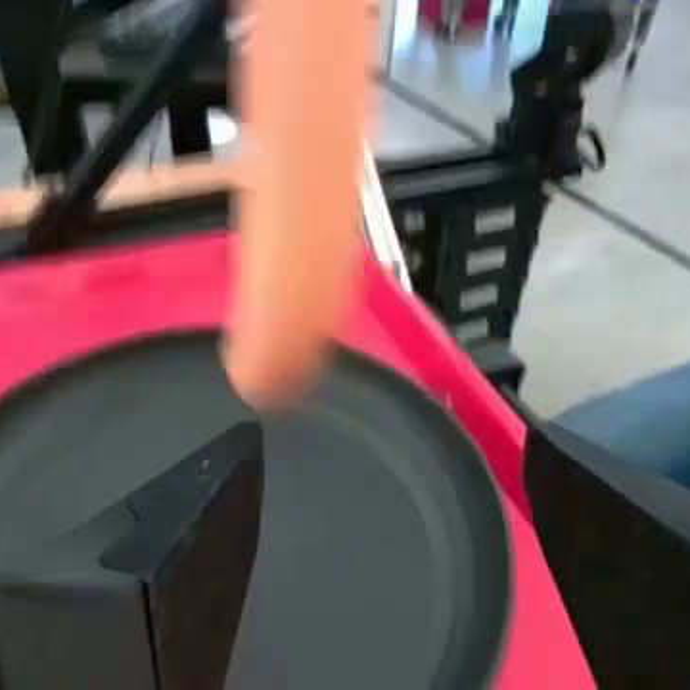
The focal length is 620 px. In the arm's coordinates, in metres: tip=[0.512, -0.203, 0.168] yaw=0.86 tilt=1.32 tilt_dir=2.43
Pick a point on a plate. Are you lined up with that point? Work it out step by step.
Plate: at (353, 478)
Spot straight below the gripper: below the picture
Error right in the picture: about -0.002 m
Error up in the picture: about 0.129 m
Picture right, in the arm's axes = (cos(yaw), sin(yaw)) = (cos(0.86), sin(0.86)) = (0.652, 0.758)
Picture up, in the arm's axes = (-sin(yaw), cos(yaw)) = (-0.758, 0.652)
Move = error right * picture right + error up * picture up = -0.002 * (0.652, 0.758) + 0.129 * (-0.758, 0.652) = (-0.099, 0.083) m
New position = tip + move = (0.512, -0.203) + (-0.099, 0.083) = (0.413, -0.120) m
Length of the move = sqrt((-0.099)^2 + 0.083^2) = 0.129 m
Lined up (within 0.02 m)? 0.129 >= 0.02, so no
